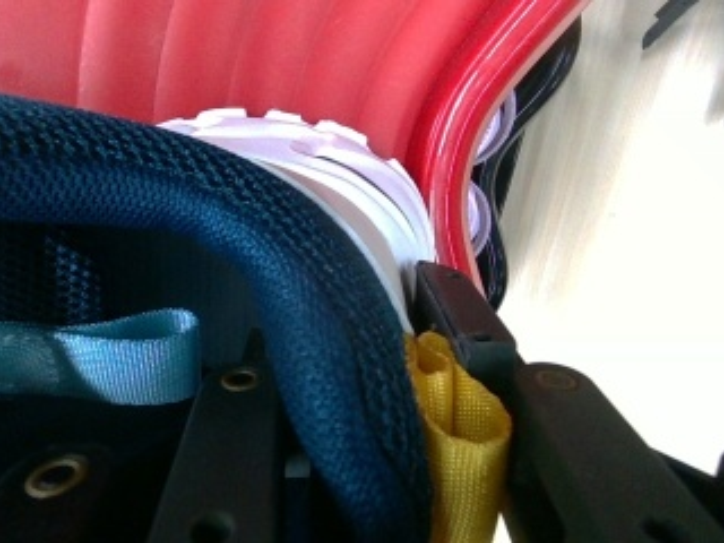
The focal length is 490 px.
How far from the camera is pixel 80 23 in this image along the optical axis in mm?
116

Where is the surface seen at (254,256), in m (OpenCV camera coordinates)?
(-0.015, -0.002, 0.069)

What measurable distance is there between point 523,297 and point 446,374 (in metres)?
0.397

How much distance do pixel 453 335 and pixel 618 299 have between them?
40.3 cm

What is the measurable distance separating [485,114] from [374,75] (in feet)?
0.110

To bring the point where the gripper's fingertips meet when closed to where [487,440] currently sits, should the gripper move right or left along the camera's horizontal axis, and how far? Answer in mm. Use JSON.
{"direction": "right", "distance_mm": 17}

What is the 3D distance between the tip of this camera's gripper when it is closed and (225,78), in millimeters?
68

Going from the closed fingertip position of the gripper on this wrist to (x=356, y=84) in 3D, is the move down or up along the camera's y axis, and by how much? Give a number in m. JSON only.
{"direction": "up", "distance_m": 0.061}

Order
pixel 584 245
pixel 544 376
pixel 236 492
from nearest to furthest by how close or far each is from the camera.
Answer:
pixel 236 492 → pixel 544 376 → pixel 584 245

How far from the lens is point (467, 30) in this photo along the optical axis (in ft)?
0.452

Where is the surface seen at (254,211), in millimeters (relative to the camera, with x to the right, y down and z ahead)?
(-16, -9, 70)

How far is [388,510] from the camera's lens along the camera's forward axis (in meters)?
0.065

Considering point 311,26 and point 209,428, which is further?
point 311,26

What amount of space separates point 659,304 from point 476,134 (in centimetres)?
35.9

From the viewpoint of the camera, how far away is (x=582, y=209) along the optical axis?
0.427 meters

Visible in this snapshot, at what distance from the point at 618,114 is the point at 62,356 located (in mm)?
438

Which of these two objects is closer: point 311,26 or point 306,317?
point 306,317

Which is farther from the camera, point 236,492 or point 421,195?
point 421,195

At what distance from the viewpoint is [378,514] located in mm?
64

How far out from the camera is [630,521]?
51mm

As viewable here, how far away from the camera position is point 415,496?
2.63 inches

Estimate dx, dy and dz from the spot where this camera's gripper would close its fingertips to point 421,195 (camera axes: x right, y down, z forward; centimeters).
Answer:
(1.7, -3.0, 3.3)

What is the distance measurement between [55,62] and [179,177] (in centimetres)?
8.3

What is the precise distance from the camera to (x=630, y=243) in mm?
423

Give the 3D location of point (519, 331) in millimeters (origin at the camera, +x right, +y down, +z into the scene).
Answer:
(142, 55, 459)

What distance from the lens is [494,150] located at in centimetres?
30.1

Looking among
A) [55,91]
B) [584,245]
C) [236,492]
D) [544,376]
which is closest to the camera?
[236,492]
